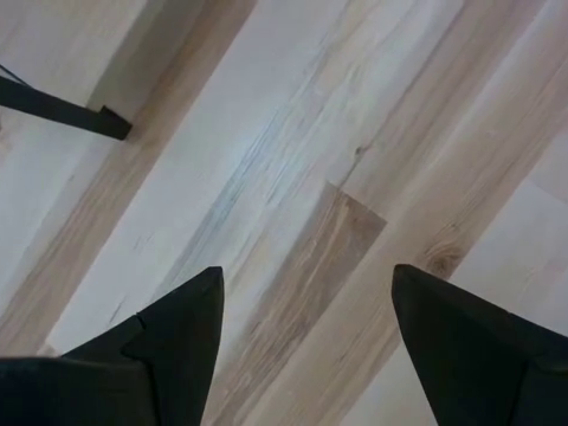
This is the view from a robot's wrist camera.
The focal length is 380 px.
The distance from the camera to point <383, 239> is 21 centimetres.
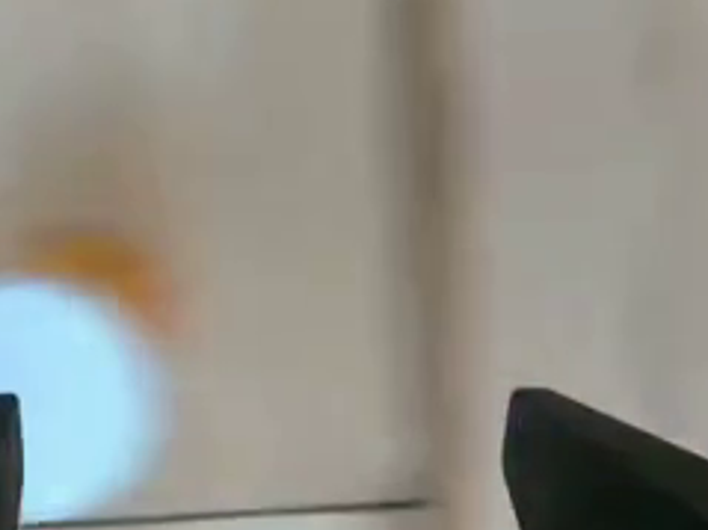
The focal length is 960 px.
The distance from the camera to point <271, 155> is 22 centimetres.
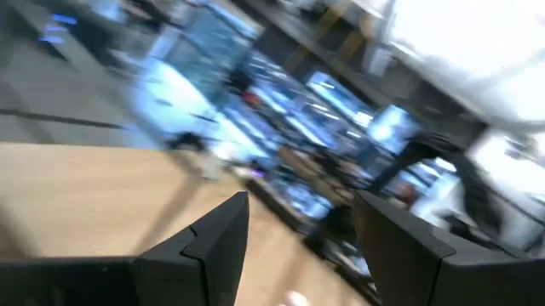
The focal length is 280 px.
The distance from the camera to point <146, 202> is 34 centimetres.
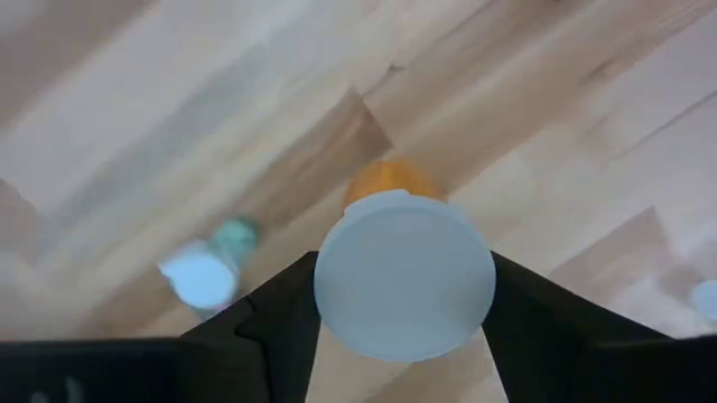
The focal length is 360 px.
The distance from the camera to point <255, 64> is 19 centimetres.
